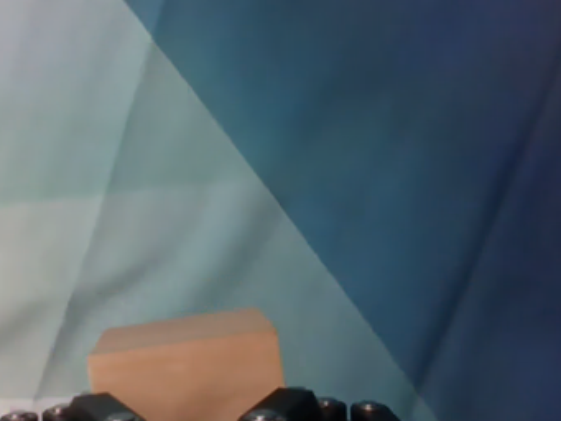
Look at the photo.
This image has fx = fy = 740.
I want to know how far the point at [17, 84] is from the camera. Give it in inches. Roughly is fine.
16 inches
I want to know how far the point at [275, 102] is from the camera. Give it in inches. Roughly is fine.
15 inches
I want to know how far the point at [446, 55] is from the camera. Give it in inches. Roughly is fine.
14 inches
I want to know how far the point at [275, 115] is from the camera. Give it in inches. Roughly is fine.
15 inches
I want to know how far the point at [166, 109] is from the camera. Give it in inches. Roughly is fine.
16 inches
I want to know how far the point at [232, 239] is from the camera. Give it in inches. Roughly is fine.
16 inches
Give me the direct distance from the point at [232, 239] to the point at [166, 109]. Give it in inches. Roughly is fine.
3 inches
I'd like the distance from the camera to the point at [106, 37]. Give it in inches. Roughly is fine.
16 inches
